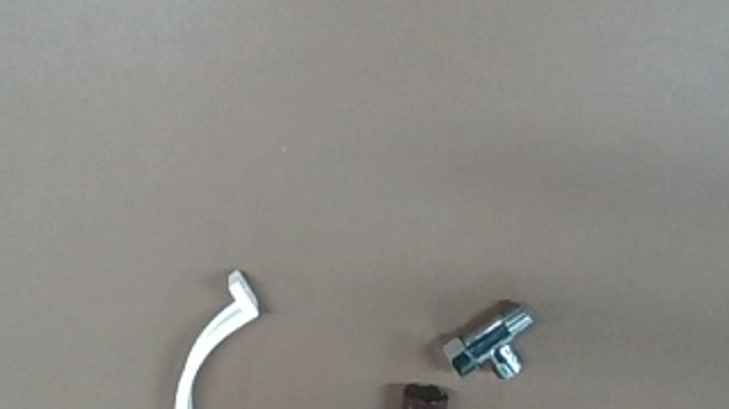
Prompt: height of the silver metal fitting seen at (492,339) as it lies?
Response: It stands 2.1 centimeters high.

